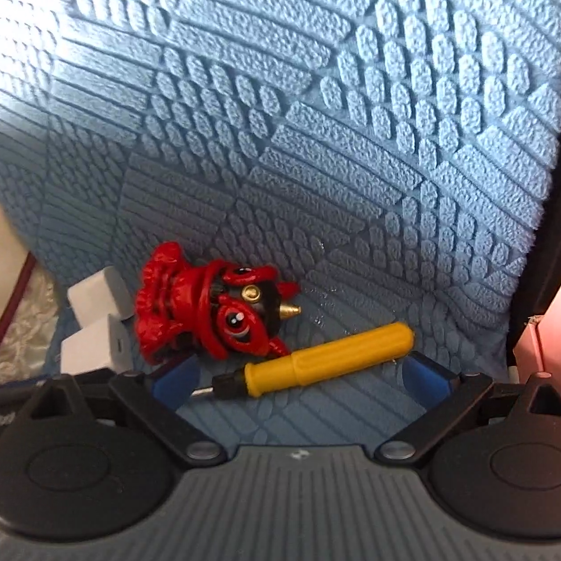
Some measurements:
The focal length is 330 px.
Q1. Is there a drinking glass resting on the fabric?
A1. No, there is no drinking glass in view.

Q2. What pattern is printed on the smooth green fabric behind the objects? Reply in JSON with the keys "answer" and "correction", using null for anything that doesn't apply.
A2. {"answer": null, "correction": "The fabric is not smooth and green; it is blue with a raised, textured pattern of lines and small ovals."}

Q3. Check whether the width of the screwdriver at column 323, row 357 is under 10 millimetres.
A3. no

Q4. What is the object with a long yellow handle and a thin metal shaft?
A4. A screwdriver

